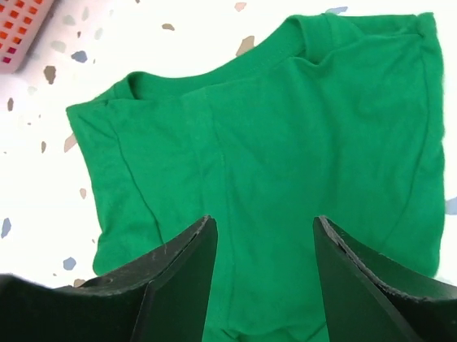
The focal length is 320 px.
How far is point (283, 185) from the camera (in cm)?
22.2
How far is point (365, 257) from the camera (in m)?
0.093
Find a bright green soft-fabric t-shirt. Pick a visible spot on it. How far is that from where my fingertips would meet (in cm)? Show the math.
Where the fingertips would meet: pixel (263, 222), depth ≈ 14.9 cm
Bright green soft-fabric t-shirt: pixel (320, 122), depth ≈ 21.6 cm
Forward = object depth - fingertip depth = 21.6 - 14.9 = 6.7 cm
Right of the fingertips ≈ 3.8 cm
Down from the fingertips ≈ -5.9 cm
Straight-line distance = sqrt(forward^2 + right^2 + down^2) = sqrt(6.7^2 + 3.8^2 + (-5.9)^2) = 9.7 cm
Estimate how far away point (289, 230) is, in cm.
21.9
